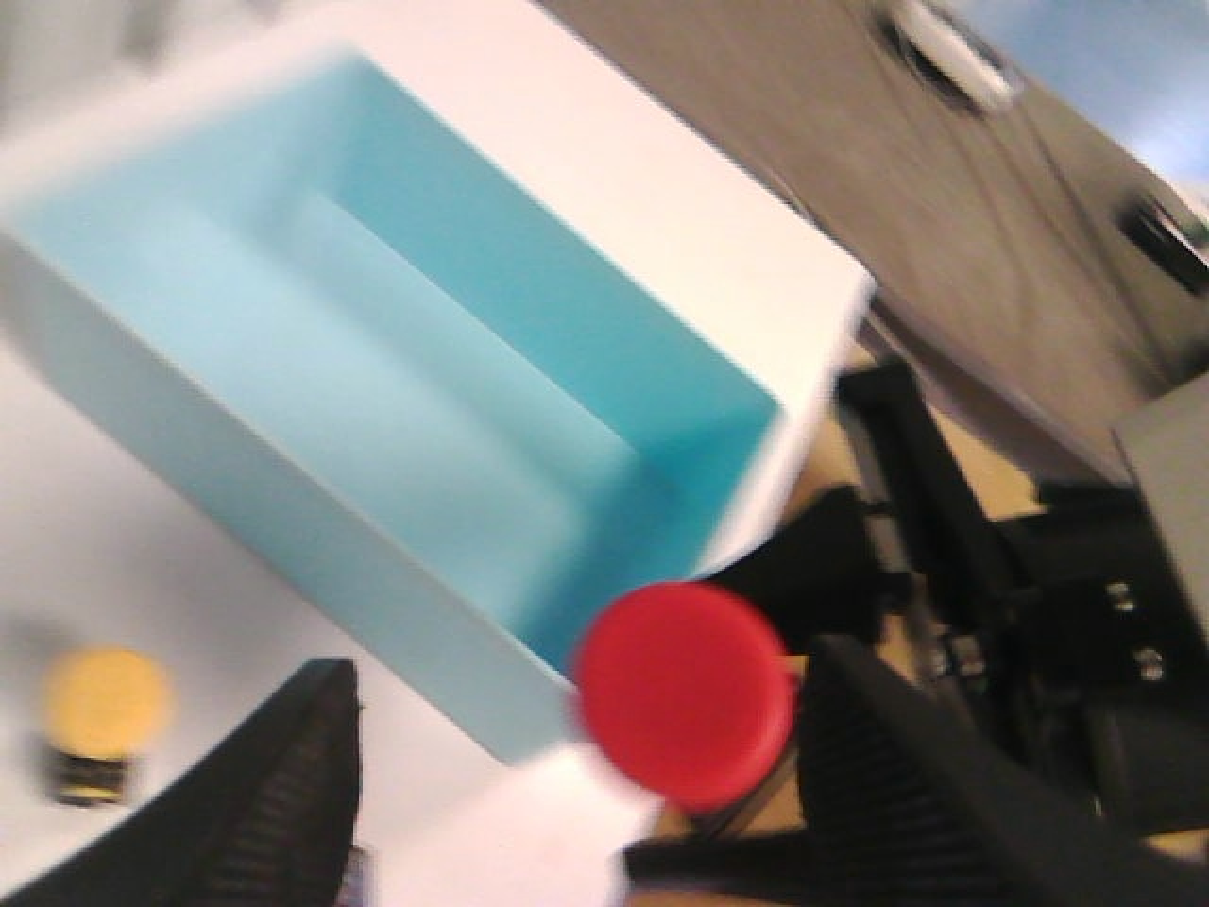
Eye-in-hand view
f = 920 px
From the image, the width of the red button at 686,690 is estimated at 4.0 cm.
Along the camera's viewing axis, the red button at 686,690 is 16.9 cm out.
